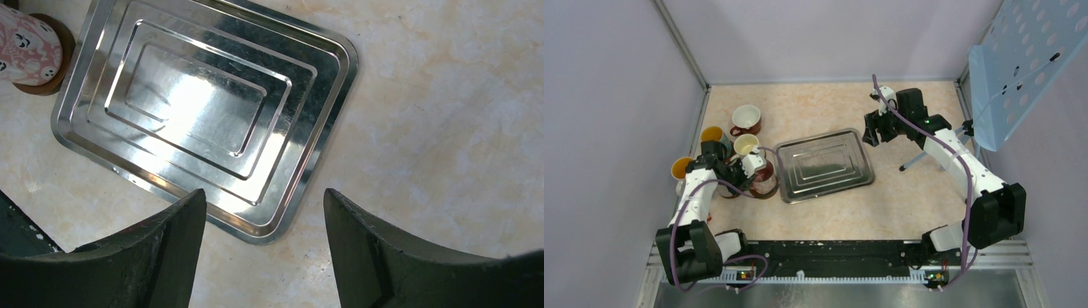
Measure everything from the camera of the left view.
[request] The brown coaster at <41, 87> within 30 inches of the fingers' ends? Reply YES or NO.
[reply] YES
